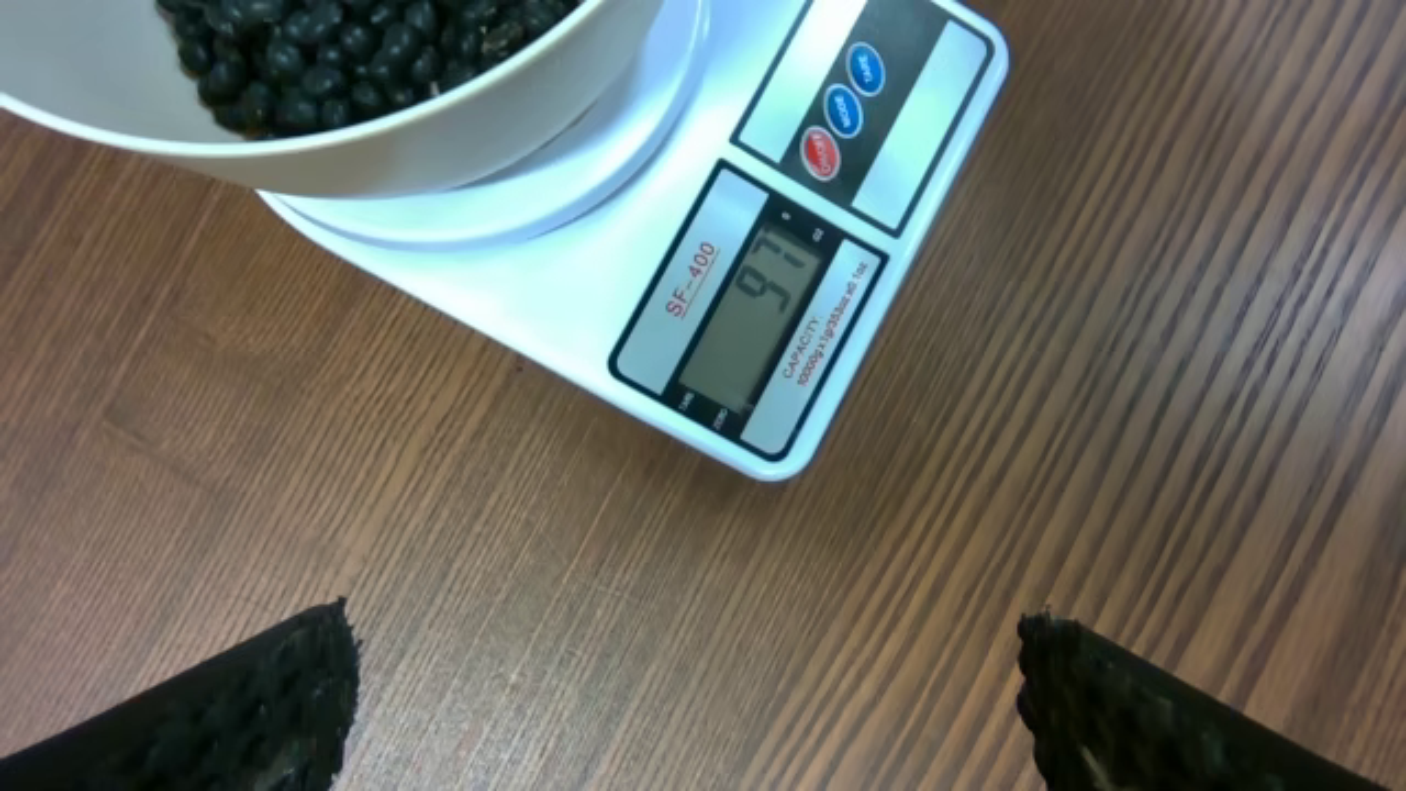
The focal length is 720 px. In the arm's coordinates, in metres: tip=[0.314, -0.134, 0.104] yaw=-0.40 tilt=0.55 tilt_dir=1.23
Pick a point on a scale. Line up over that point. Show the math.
Scale: at (682, 255)
Spot straight below the gripper: (714, 548)
Error right in the image ≈ -0.010 m
Error up in the image ≈ 0.082 m
Image right, in the arm's axes = (cos(yaw), sin(yaw)) = (cos(-0.40), sin(-0.40)) = (0.921, -0.389)
Image up, in the arm's axes = (-sin(yaw), cos(yaw)) = (0.389, 0.921)
Move = error right · image right + error up · image up = -0.010 · (0.921, -0.389) + 0.082 · (0.389, 0.921) = (0.023, 0.079) m
New position = tip + move = (0.314, -0.134) + (0.023, 0.079) = (0.337, -0.055) m
Length of the move = √(0.023² + 0.079²) = 0.082 m
Lined up to begin with (within 0.02 m)? 0.082 ≥ 0.02, so no
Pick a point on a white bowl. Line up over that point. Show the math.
White bowl: at (95, 80)
Spot straight below the gripper: (714, 548)
Error right in the image ≈ -0.132 m
Error up in the image ≈ 0.105 m
Image right, in the arm's axes = (cos(yaw), sin(yaw)) = (cos(-0.40), sin(-0.40)) = (0.921, -0.389)
Image up, in the arm's axes = (-sin(yaw), cos(yaw)) = (0.389, 0.921)
Move = error right · image right + error up · image up = -0.132 · (0.921, -0.389) + 0.105 · (0.389, 0.921) = (-0.081, 0.148) m
New position = tip + move = (0.314, -0.134) + (-0.081, 0.148) = (0.233, 0.014) m
Length of the move = √((-0.081)² + 0.148²) = 0.169 m
Lined up to begin with (within 0.02 m)? 0.169 ≥ 0.02, so no
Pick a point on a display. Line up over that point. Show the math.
Display: at (763, 297)
Spot straight below the gripper: (714, 548)
Error right in the image ≈ 0.013 m
Error up in the image ≈ 0.072 m
Image right, in the arm's axes = (cos(yaw), sin(yaw)) = (cos(-0.40), sin(-0.40)) = (0.921, -0.389)
Image up, in the arm's axes = (-sin(yaw), cos(yaw)) = (0.389, 0.921)
Move = error right · image right + error up · image up = 0.013 · (0.921, -0.389) + 0.072 · (0.389, 0.921) = (0.040, 0.061) m
New position = tip + move = (0.314, -0.134) + (0.040, 0.061) = (0.354, -0.073) m
Length of the move = √(0.040² + 0.061²) = 0.073 m
Lined up to begin with (within 0.02 m)? 0.073 ≥ 0.02, so no
